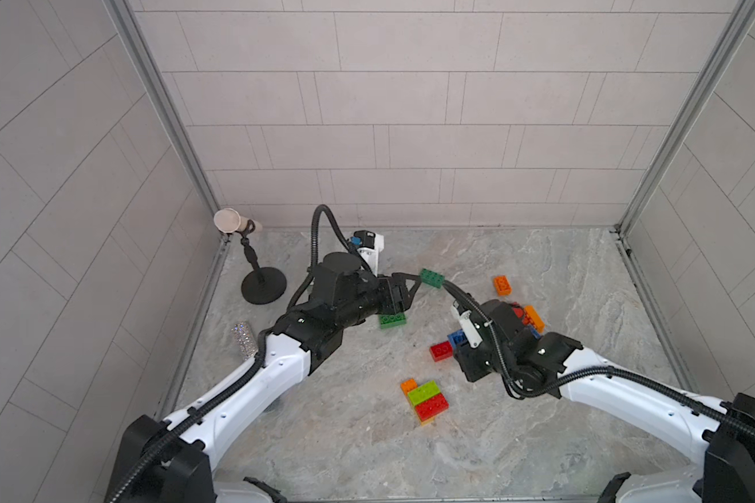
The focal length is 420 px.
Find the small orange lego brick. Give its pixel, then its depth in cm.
(503, 288), 106.4 cm
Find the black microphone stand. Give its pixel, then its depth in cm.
(264, 285), 106.6 cm
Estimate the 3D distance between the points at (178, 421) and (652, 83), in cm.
107.8
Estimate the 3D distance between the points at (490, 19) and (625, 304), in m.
0.727
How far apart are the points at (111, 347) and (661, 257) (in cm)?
125.5
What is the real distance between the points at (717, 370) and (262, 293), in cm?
104.0
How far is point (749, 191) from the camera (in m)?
0.818
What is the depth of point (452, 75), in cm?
91.6
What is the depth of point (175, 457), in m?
0.405
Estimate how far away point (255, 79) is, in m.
0.919
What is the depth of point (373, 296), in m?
0.686
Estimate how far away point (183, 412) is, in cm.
43.8
